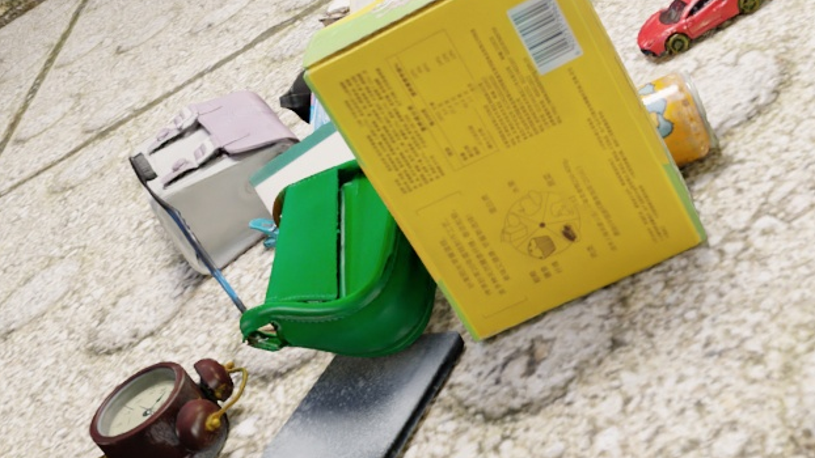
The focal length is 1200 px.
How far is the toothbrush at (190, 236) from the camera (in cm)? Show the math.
Edge pixels: (132, 155), (240, 312)
Actual size across the view ≈ 15.5 cm
Apparent size = √((240 - 132)² + (312 - 155)²) = 191 px
Depth = focal length × actual size / apparent size = 1200 × 15.5 / 191 = 97.4 cm
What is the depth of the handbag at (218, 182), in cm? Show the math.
Edge pixels: (165, 235), (290, 129)
Actual size across the view ≈ 15.2 cm
Apparent size = √((290 - 165)² + (235 - 129)²) = 164 px
Depth = focal length × actual size / apparent size = 1200 × 15.2 / 164 = 111.2 cm
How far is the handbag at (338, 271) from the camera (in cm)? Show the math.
Edge pixels: (349, 160), (349, 355)
Actual size across the view ≈ 12.7 cm
Apparent size = 355 - 160 = 195 px
Depth = focal length × actual size / apparent size = 1200 × 12.7 / 195 = 78.2 cm
